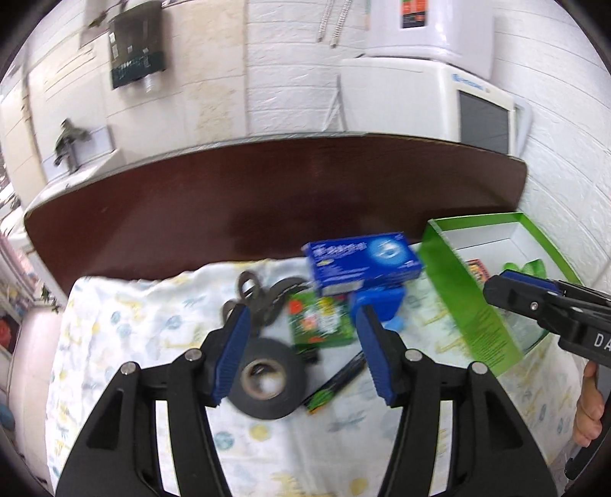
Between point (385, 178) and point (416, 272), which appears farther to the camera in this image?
point (385, 178)

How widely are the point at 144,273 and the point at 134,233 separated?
7.2 cm

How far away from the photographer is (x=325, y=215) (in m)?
0.291

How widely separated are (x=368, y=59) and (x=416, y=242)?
0.407 metres

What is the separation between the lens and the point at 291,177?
250 millimetres

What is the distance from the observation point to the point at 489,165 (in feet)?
0.882

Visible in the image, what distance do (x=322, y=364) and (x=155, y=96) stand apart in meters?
0.818

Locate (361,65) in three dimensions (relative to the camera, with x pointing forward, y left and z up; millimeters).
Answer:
(405, -125, 426)

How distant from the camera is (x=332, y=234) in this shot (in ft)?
1.018

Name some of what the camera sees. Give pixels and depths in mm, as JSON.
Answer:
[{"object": "black tape roll", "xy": [264, 379], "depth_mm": 189}, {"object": "green box", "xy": [474, 298], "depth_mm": 197}, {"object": "dark flat packet", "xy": [336, 382], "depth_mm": 192}, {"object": "blue box", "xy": [363, 260], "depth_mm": 217}, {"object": "patterned cloth", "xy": [126, 344], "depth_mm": 206}, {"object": "green packet", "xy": [321, 325], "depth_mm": 225}]

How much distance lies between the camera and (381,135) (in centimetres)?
23.1

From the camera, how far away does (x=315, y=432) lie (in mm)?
159

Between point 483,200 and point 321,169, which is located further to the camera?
point 483,200

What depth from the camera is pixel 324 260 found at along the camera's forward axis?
217mm

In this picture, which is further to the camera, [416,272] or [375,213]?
[375,213]

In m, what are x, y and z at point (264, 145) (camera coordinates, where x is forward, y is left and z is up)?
(0.221, 0.043, 0.107)

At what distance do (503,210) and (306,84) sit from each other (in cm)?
64.3

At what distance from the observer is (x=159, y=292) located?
26.7cm
